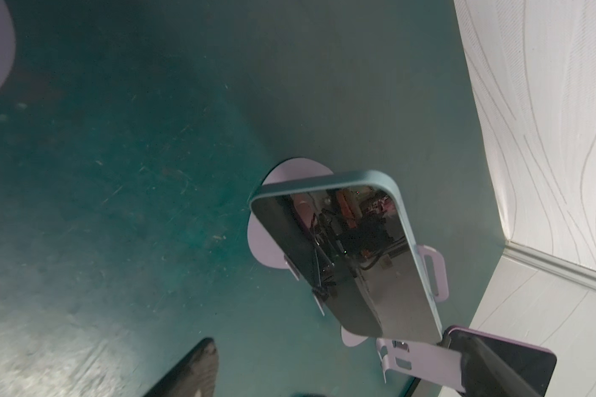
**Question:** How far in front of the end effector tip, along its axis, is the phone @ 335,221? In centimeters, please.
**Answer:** Approx. 4.7 centimetres

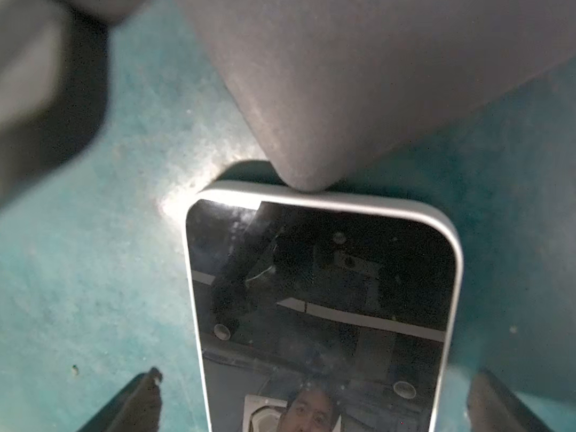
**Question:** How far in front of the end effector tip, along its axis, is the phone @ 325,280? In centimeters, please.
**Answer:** Approx. 1.3 centimetres

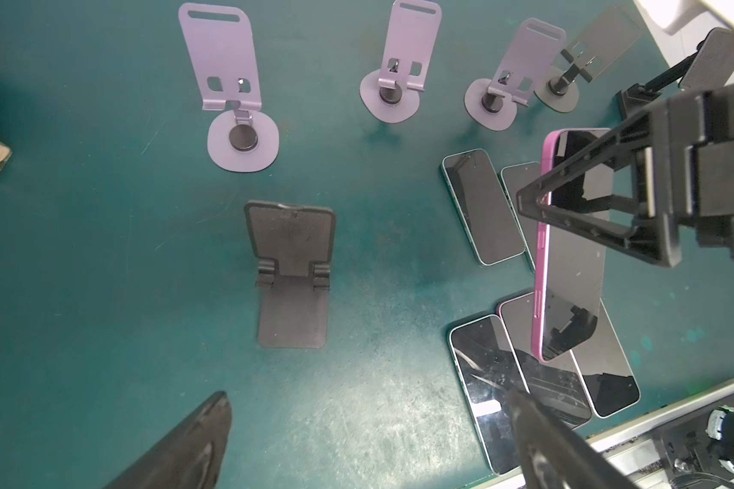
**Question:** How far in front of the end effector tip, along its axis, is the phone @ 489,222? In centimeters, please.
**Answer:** Approx. 29.6 centimetres

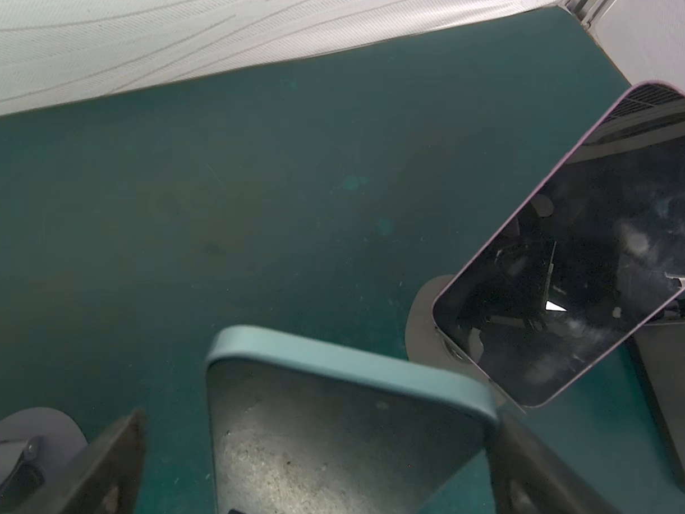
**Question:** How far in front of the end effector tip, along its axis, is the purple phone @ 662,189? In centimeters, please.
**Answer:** Approx. 8.8 centimetres

